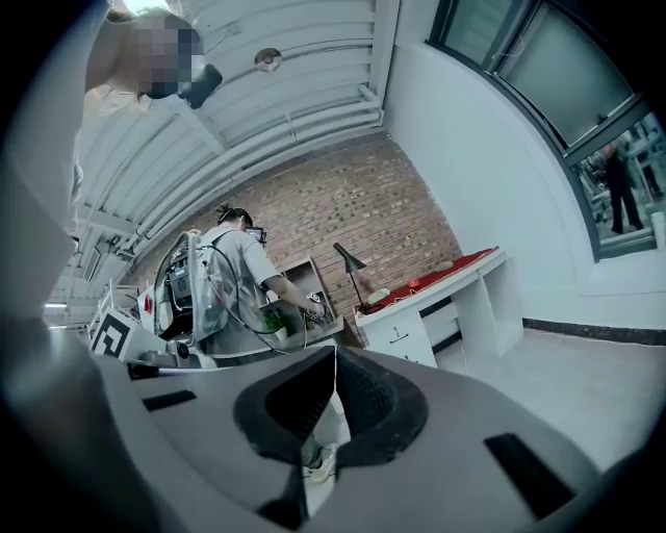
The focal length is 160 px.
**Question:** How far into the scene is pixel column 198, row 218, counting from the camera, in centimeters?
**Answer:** Approximately 160 centimeters

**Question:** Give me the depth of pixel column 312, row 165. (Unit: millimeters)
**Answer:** Approximately 1590 millimeters

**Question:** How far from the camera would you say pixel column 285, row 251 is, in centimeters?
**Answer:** Approximately 148 centimeters

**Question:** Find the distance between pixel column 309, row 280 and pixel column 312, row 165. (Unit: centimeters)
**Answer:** Approximately 129 centimeters

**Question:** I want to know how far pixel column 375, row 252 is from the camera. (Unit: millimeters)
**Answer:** Approximately 1433 millimeters

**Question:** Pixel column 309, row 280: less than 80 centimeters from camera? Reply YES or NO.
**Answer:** NO

